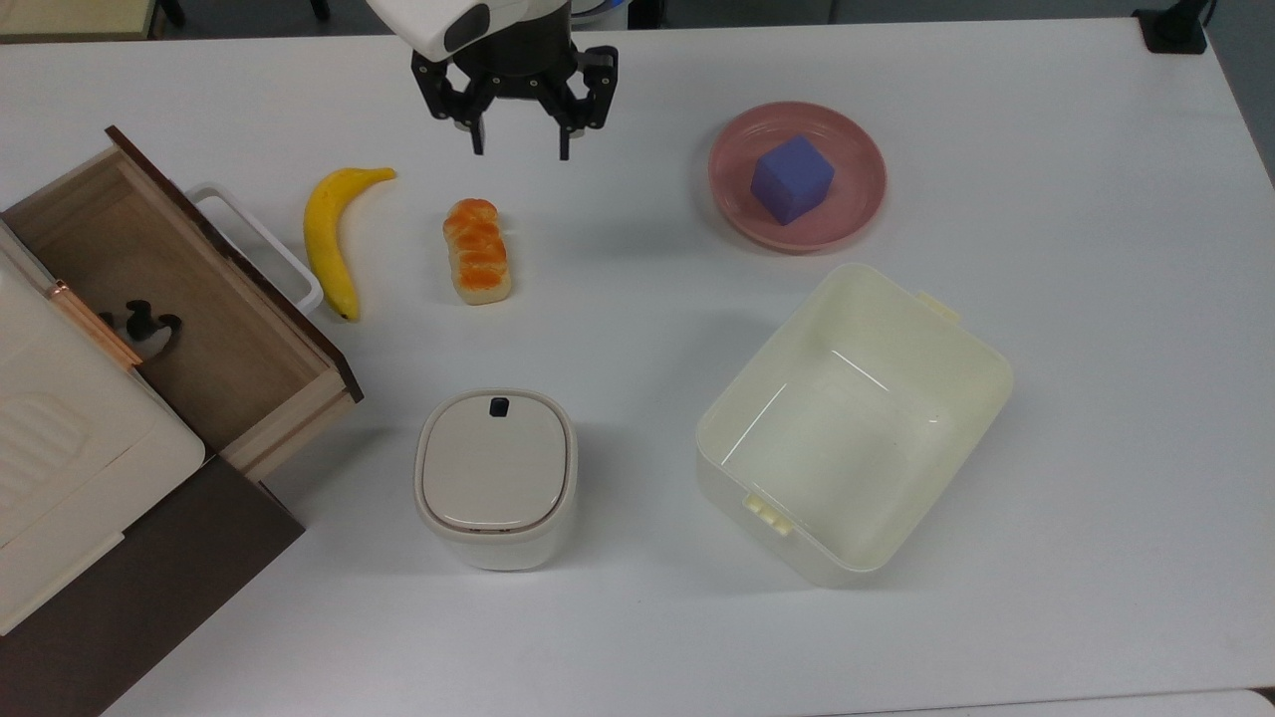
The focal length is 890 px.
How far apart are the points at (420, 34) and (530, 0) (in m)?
0.069
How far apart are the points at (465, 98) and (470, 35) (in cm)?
15.2
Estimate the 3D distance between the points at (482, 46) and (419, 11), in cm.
7.3
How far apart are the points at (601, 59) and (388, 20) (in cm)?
16.4
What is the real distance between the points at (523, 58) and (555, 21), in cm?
3.0
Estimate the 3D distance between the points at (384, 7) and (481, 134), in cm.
20.3
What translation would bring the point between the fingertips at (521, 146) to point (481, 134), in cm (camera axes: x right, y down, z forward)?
-3.0, -0.7, -0.9
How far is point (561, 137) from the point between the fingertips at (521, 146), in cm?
4.4
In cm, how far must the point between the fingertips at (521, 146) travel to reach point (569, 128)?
5.8
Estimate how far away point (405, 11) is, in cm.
48.4
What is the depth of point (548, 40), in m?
0.555
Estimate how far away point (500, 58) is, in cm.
55.7
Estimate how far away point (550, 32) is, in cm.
54.9
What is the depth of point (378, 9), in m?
0.494
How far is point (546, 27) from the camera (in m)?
0.545
